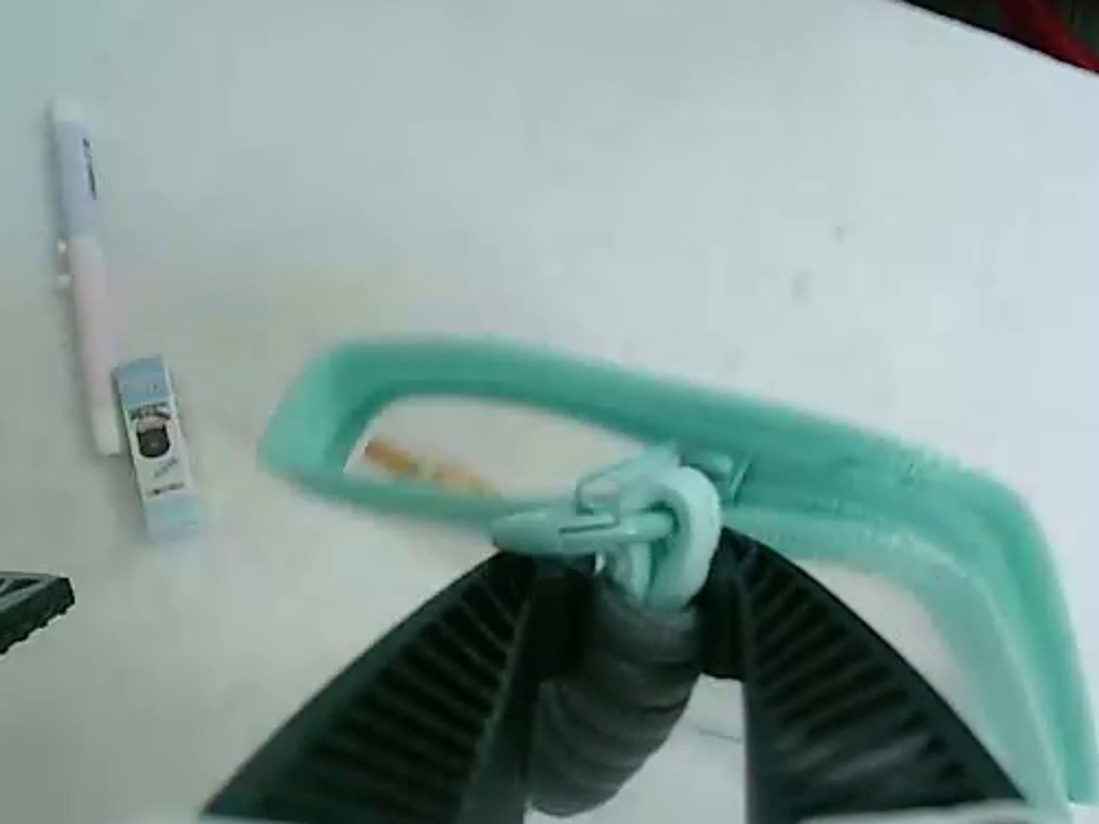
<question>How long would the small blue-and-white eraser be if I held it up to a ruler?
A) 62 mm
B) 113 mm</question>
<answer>A</answer>
